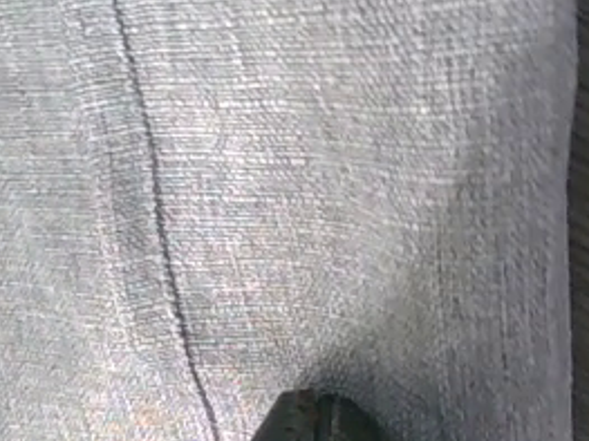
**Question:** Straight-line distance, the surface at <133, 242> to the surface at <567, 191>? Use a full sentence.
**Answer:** The surface at <133, 242> and the surface at <567, 191> are 0.078 m apart.

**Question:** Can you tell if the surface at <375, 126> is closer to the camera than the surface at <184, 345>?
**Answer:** yes

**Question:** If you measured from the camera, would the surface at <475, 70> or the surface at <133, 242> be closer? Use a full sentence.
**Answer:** Comparing how far the surface at <475, 70> and the surface at <133, 242> are from the camera, the nearer is the surface at <475, 70>.

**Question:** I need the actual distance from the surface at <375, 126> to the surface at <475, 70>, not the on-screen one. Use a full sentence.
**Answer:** A straight line from the surface at <375, 126> to the surface at <475, 70> would be 0.017 m long.

